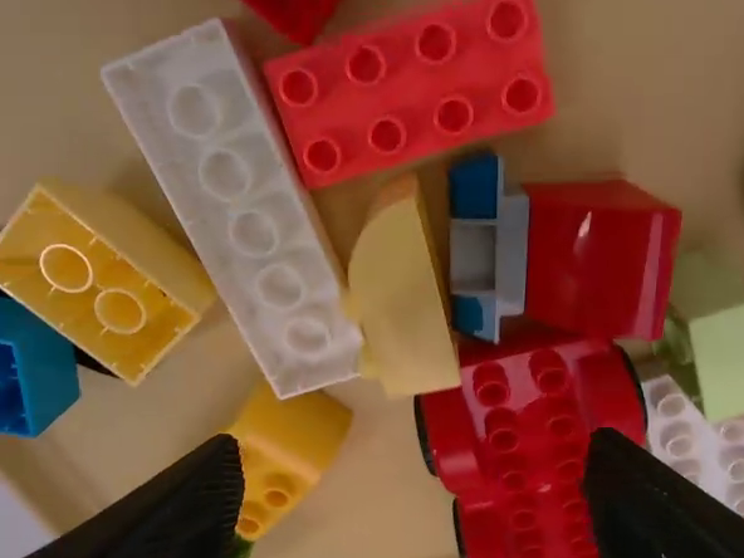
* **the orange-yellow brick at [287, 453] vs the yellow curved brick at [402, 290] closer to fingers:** the yellow curved brick
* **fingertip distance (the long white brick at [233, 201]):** 3.2 inches
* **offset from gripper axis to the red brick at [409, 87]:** 0.1 inches left, then 2.5 inches up
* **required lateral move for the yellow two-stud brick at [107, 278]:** left
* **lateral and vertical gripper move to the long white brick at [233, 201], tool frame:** 1.9 inches left, then 1.4 inches up
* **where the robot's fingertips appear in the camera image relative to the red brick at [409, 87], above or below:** below
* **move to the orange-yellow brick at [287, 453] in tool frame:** 1.6 inches left, then 1.7 inches down, then 1.8 inches forward
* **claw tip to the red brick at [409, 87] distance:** 3.3 inches
